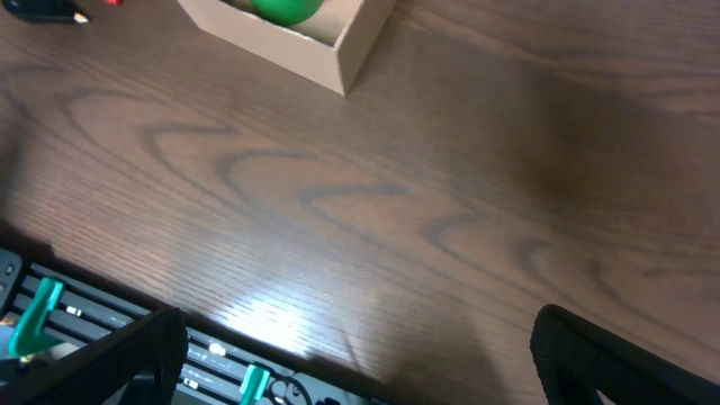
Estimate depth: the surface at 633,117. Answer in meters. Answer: 0.388 meters
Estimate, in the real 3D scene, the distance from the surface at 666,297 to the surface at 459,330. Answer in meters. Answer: 0.211 meters
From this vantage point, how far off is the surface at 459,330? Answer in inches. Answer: 14.6 inches
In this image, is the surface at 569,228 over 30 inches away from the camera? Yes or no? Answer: no
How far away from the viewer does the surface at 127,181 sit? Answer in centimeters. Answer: 40.4 centimeters
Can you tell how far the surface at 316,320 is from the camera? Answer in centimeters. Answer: 37.8 centimeters
